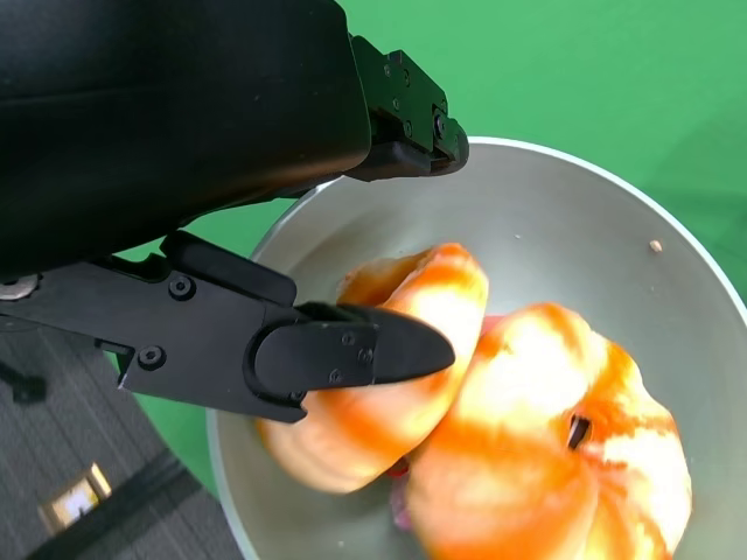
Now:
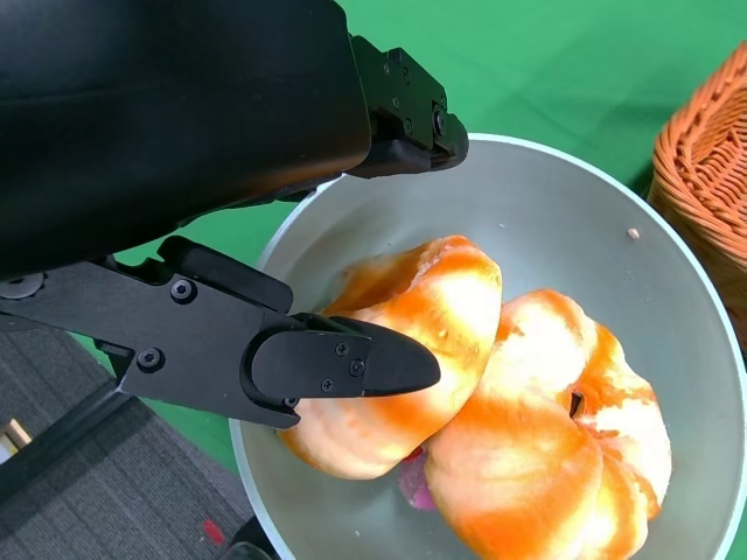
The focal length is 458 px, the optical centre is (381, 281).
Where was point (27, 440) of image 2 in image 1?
[107, 489]
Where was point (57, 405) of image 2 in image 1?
[135, 454]
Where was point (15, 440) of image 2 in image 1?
[96, 488]
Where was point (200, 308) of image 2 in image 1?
on the gripper
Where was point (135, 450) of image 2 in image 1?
[203, 505]
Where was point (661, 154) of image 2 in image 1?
out of view
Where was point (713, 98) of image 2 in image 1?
out of view
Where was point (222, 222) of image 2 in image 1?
hidden
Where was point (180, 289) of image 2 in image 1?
on the gripper
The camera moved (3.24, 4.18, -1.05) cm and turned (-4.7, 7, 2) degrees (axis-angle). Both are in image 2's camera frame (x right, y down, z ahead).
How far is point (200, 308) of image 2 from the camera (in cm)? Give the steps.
In image 1: it moves with the camera, so can't triangulate
Depth by eye ≈ 9.6 cm
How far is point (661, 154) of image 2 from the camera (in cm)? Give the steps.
In image 1: out of view, so can't triangulate
Depth by eye ≈ 21.6 cm
